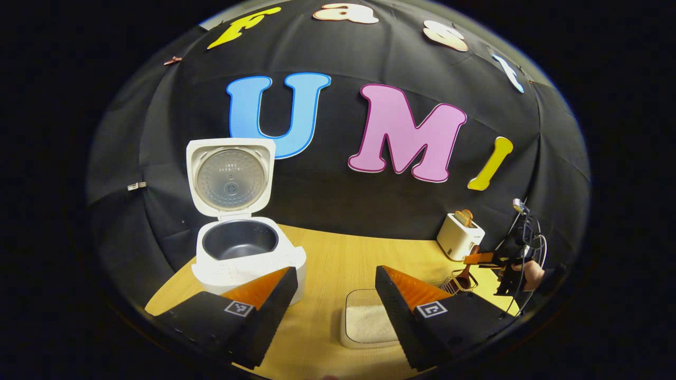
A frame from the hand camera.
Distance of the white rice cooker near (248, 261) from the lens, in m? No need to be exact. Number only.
0.24
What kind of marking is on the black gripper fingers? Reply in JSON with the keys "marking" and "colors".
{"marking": "square fiducial-style tags", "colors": ["black", "white"]}
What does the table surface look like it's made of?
The table looks like it is made of light-colored wood.
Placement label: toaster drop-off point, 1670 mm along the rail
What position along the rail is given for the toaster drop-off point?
The toaster drop-off point is given as 1670 mm along the rail.
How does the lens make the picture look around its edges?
Fisheye-distorted, with dark, rounded edges
